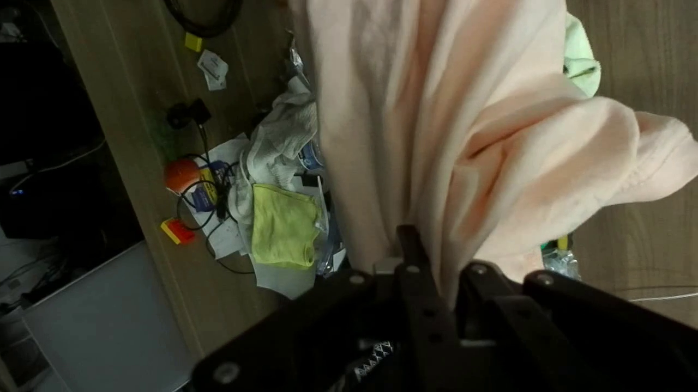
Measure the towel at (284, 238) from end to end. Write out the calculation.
Actual size ≈ 16.5 cm
Opposite edges: (284, 266), (286, 190)
Apparent size = √((286 - 284)² + (266 - 190)²) = 76 px
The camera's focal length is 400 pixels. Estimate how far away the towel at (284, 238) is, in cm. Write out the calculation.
Depth = focal length · actual size / apparent size = 400 · 16.5 / 76 = 86.8 cm
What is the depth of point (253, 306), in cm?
104.2
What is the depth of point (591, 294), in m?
0.113
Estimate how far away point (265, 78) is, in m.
0.776
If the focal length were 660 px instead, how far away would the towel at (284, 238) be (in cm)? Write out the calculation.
Depth = focal length · actual size / apparent size = 660 · 16.5 / 76 = 143.3 cm
